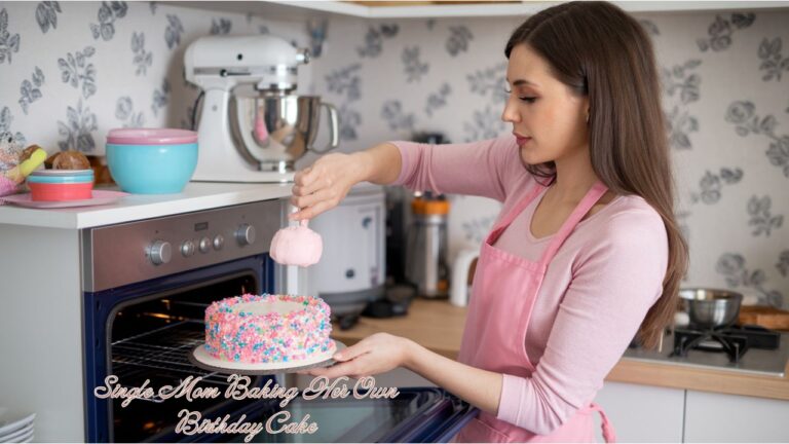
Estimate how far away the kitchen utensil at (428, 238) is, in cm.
267.8
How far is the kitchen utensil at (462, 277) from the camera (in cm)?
258.0
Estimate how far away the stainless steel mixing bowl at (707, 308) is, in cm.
217.6
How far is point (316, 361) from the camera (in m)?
1.365
